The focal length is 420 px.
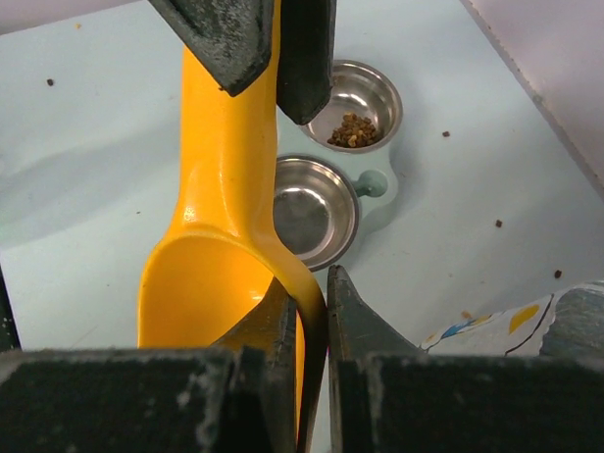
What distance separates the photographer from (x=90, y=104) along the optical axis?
53.4cm

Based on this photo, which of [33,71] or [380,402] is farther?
[33,71]

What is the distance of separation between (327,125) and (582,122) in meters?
0.347

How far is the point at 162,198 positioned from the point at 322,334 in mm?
423

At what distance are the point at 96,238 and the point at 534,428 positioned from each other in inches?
20.09

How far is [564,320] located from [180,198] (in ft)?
0.690

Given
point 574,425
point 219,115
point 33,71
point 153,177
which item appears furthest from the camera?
point 33,71

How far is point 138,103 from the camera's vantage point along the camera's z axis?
1.769 ft

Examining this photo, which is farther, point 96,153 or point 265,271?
point 96,153

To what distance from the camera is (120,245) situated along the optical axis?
47.6cm

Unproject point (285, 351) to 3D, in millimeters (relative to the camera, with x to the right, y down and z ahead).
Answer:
(-3, 23, 78)

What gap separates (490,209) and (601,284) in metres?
0.341

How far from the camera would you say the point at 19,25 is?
59.8 cm

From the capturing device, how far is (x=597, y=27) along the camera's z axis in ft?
1.604

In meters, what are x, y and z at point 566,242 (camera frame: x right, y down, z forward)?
(0.333, 0.020, 0.518)

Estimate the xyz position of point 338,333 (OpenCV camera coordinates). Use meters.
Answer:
(0.008, 0.022, 0.087)

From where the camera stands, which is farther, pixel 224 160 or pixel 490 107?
pixel 490 107

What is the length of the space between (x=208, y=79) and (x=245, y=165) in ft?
0.075

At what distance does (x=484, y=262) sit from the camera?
1.644ft

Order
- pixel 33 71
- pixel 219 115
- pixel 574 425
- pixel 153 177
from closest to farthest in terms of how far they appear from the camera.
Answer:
pixel 574 425, pixel 219 115, pixel 153 177, pixel 33 71

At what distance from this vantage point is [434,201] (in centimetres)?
52.3

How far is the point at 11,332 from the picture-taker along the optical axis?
17.29 inches

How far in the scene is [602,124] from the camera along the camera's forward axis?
0.528m
